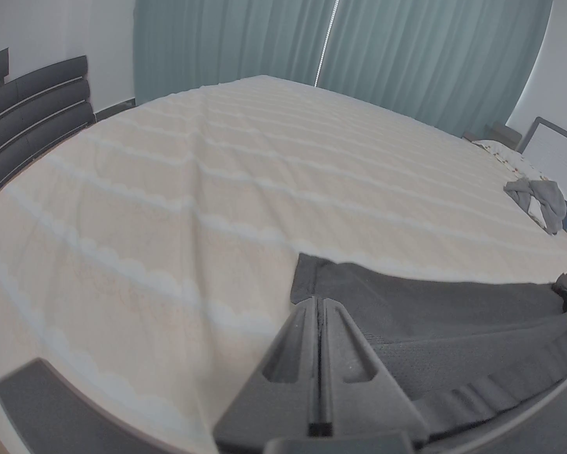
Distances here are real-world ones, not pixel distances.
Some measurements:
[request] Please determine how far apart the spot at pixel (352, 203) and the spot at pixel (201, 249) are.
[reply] Approximately 7.0 inches.
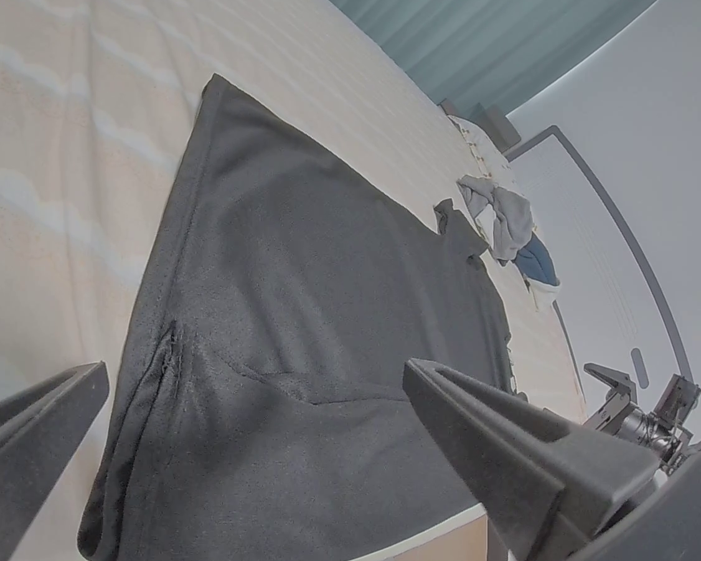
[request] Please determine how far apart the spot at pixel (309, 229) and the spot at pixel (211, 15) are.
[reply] Approximately 11.7 inches.
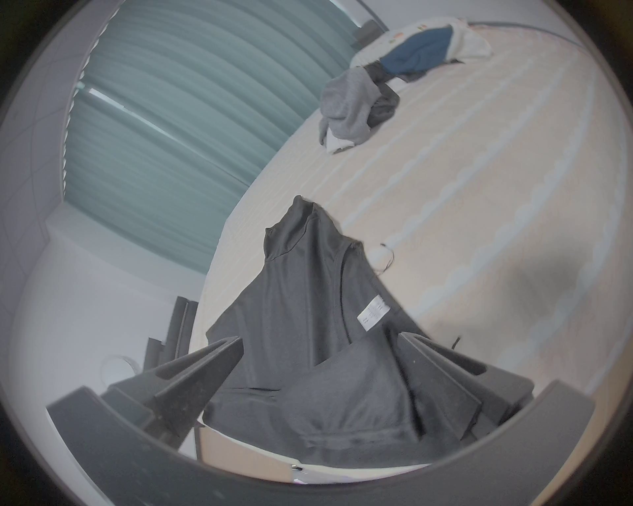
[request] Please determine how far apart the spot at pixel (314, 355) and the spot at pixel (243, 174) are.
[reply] Approximately 64.6 inches.
